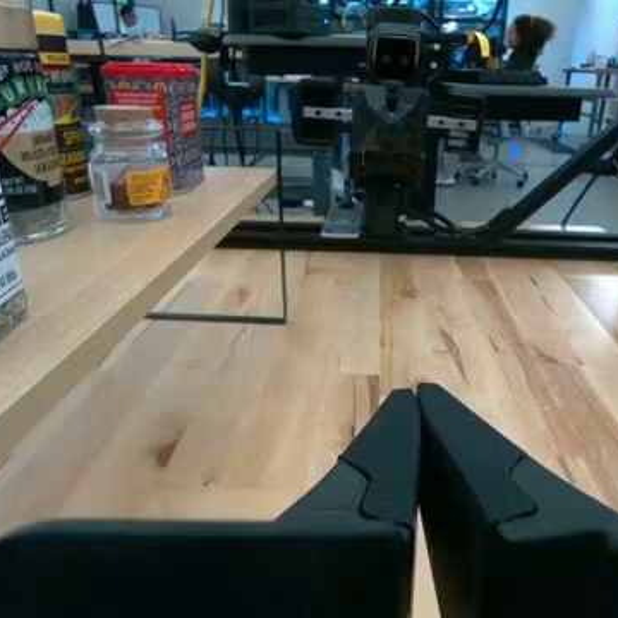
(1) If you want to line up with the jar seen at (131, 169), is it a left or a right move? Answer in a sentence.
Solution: From the hand's current position, the jar seen at (131, 169) is to the left.
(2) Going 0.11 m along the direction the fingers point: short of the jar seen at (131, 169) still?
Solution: Yes
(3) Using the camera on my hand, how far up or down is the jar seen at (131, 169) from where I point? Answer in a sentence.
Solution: In the gripper frame, the vertical correction needed to align with the jar seen at (131, 169) is 0.027 m up.
